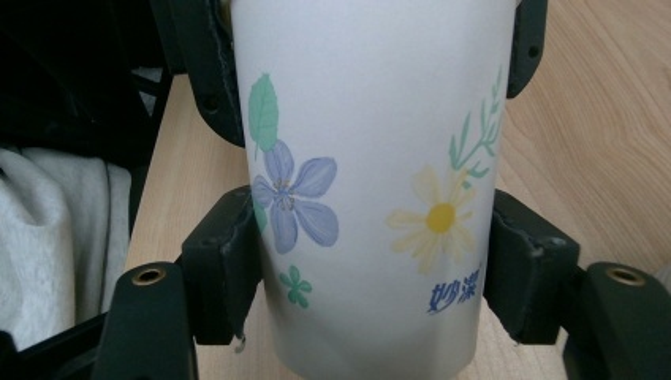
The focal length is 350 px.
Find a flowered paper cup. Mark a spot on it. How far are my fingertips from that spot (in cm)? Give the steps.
Where the fingertips would meet: pixel (362, 209), depth ≈ 11.2 cm
Flowered paper cup: pixel (374, 76), depth ≈ 5.0 cm
Forward = object depth - fingertip depth = 5.0 - 11.2 = -6.2 cm
Right of the fingertips ≈ -0.3 cm
Down from the fingertips ≈ -2.3 cm
Straight-line distance = √(forward² + right² + down²) = √((-6.2)² + (-0.3)² + (-2.3)²) = 6.6 cm
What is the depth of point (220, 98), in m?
0.080
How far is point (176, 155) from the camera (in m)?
0.257
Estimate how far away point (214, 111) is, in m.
0.081
